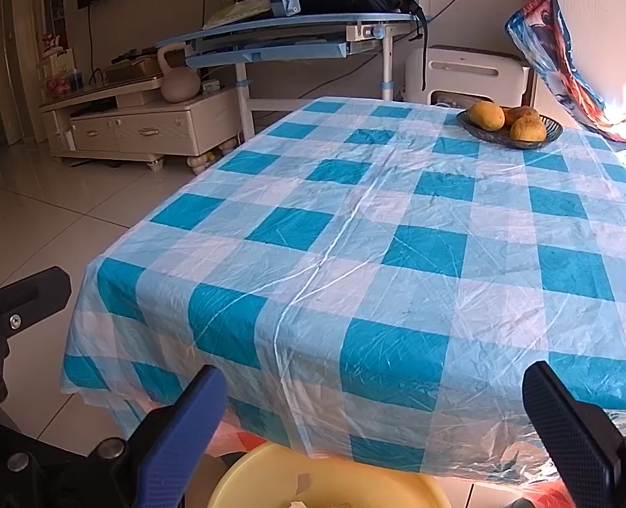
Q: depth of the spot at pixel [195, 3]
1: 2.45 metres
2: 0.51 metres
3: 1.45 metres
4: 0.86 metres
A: 3: 1.45 metres
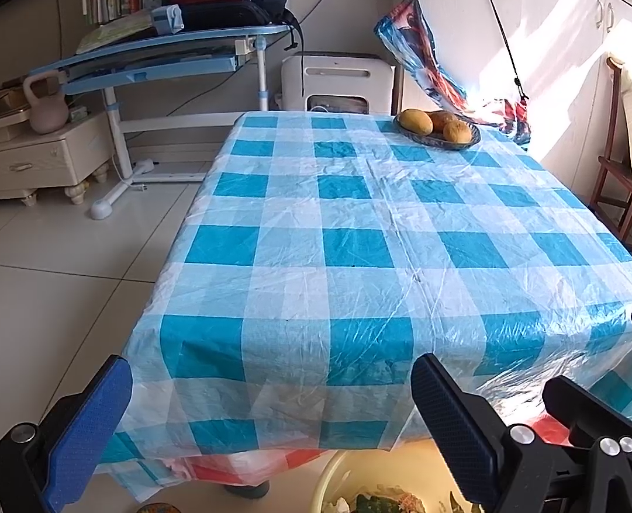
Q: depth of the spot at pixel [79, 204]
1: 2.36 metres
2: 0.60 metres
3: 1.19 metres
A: 3: 1.19 metres
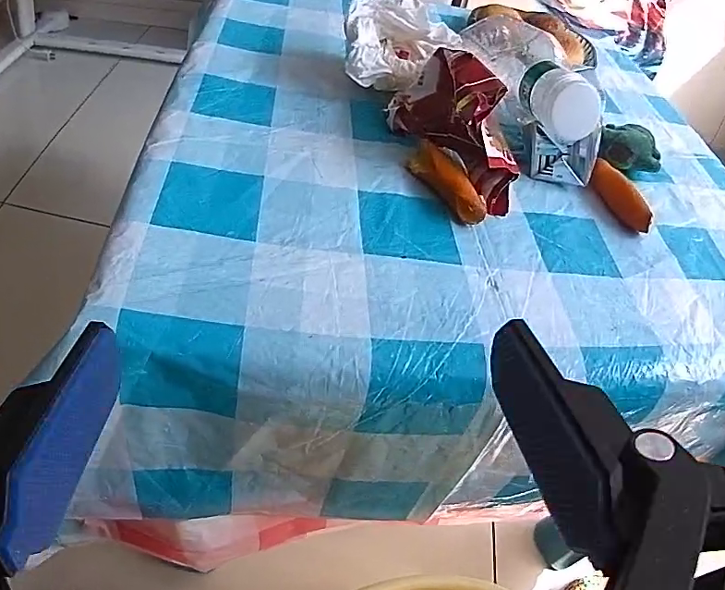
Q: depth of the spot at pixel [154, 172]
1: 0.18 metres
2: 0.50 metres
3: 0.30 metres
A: 3: 0.30 metres
